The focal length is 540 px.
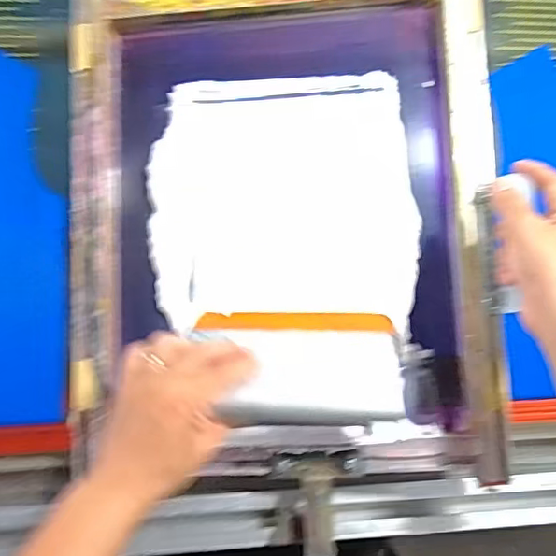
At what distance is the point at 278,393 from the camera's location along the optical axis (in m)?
0.515

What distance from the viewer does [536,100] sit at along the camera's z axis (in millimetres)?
613

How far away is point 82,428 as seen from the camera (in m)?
0.514

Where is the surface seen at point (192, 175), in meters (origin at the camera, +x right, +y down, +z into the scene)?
(-0.085, -0.103, 0.547)

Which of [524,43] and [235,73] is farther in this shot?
[524,43]

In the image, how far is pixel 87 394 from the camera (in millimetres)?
517

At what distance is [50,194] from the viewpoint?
568mm

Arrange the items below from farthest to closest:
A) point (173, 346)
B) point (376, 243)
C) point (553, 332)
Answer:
1. point (376, 243)
2. point (173, 346)
3. point (553, 332)

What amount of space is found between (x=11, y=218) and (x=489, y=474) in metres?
0.518

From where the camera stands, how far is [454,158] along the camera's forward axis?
50.4 cm

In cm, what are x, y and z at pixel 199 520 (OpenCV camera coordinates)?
(-7.4, 22.8, 51.4)

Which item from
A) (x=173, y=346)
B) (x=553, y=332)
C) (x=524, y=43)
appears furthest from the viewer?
(x=524, y=43)

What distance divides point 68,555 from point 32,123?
414 mm

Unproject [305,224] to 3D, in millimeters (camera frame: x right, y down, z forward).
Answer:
(27, -54, 549)

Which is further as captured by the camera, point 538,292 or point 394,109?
point 394,109

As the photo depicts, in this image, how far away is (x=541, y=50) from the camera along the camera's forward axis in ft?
2.011

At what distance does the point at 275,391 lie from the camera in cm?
51.5

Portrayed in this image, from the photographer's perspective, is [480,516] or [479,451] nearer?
[479,451]

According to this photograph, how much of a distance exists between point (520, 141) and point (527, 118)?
27 mm

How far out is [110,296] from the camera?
0.528 m

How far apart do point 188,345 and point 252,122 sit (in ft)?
0.789

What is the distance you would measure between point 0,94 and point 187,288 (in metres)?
0.276

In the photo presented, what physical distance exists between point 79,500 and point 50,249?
27.8 cm
